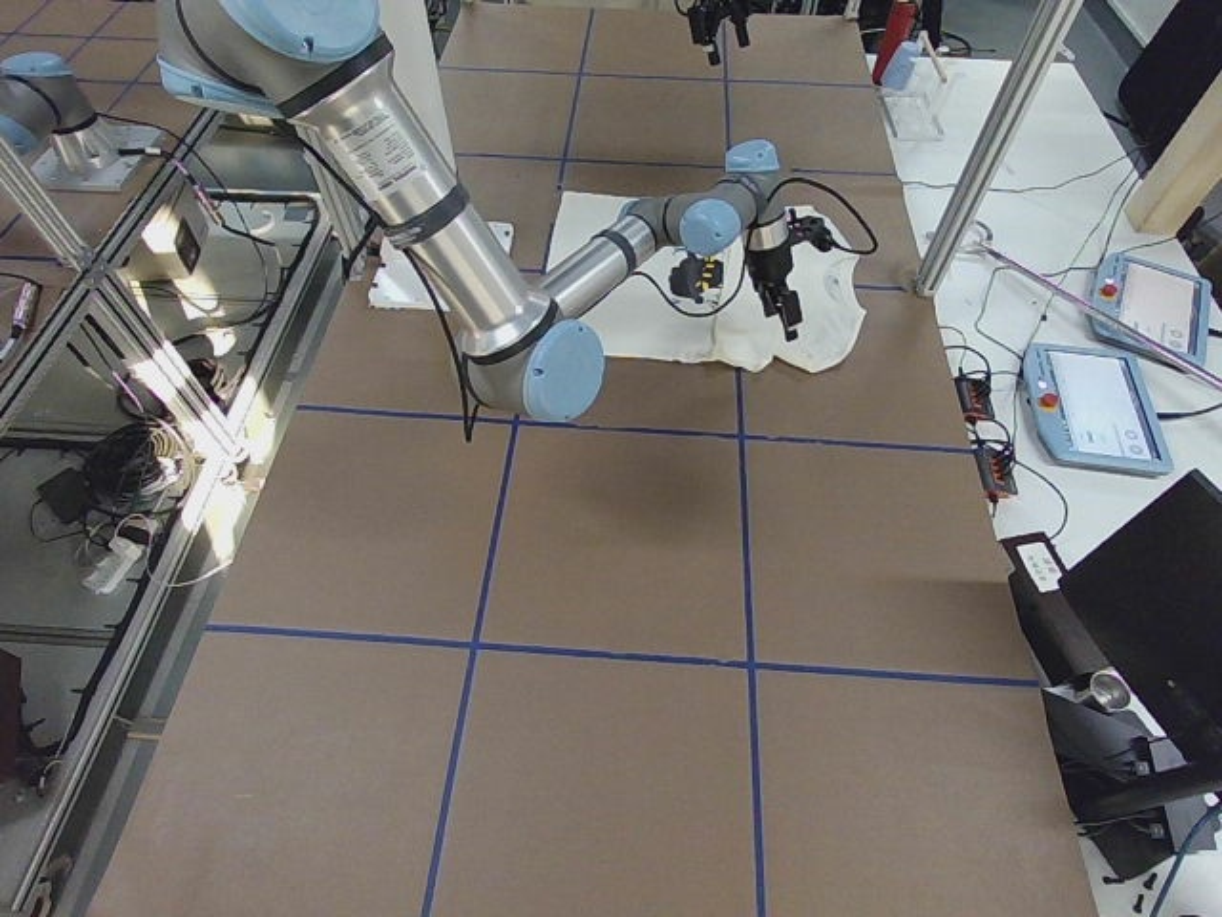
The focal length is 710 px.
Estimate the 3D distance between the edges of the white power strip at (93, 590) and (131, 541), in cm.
16.4
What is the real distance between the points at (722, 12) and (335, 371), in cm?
95.8
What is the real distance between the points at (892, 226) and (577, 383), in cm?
110.1
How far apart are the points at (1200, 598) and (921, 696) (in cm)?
34.4
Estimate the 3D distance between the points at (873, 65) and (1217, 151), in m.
0.89
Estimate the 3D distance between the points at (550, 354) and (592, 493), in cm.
44.5
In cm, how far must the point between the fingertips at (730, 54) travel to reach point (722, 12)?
7.3
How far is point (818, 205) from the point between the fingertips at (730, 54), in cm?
43.5
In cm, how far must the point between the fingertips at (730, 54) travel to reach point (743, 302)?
45.6
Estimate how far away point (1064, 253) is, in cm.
167.1
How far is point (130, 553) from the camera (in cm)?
184.1
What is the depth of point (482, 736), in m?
0.95
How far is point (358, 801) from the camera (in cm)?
90.5
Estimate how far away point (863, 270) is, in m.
1.49
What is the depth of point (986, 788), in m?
0.91
